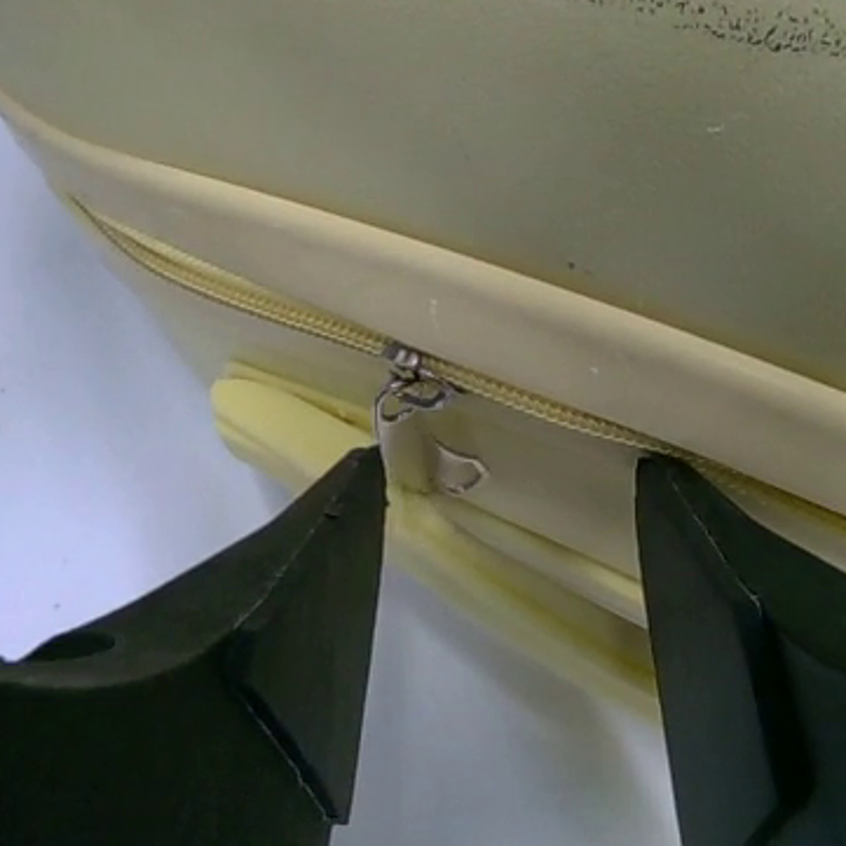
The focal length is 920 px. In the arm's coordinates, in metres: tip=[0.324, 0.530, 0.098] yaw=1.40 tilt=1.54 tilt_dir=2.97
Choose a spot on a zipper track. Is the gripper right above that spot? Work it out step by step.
Zipper track: pixel (186, 270)
Where the gripper would land: (529, 556)
Error right in the picture ~ -0.064 m
Error up in the picture ~ 0.046 m
Picture right, in the arm's axes = (cos(yaw), sin(yaw)) = (cos(1.40), sin(1.40)) = (0.170, 0.985)
Picture up, in the arm's axes = (-sin(yaw), cos(yaw)) = (-0.985, 0.170)
Move = error right * picture right + error up * picture up = -0.064 * (0.170, 0.985) + 0.046 * (-0.985, 0.170) = (-0.056, -0.055) m
Goal = tip + move = (0.324, 0.530) + (-0.056, -0.055) = (0.268, 0.475) m
Length of the move = sqrt((-0.056)**2 + (-0.055)**2) = 0.078 m
Lined up (within 0.02 m)? 0.078 >= 0.02, so no
